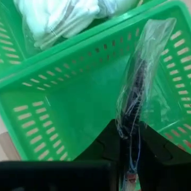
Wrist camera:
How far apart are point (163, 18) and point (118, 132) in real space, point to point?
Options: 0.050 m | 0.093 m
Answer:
0.093 m
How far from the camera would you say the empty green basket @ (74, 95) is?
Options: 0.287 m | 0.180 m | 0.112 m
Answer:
0.180 m
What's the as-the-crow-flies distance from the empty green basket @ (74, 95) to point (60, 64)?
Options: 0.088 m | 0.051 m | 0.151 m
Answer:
0.051 m
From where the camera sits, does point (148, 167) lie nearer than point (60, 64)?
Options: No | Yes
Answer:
Yes
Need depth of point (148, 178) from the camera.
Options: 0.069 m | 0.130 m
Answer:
0.069 m
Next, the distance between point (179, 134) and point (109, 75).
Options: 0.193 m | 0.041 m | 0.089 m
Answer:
0.089 m
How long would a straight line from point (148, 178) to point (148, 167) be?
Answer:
0.005 m.
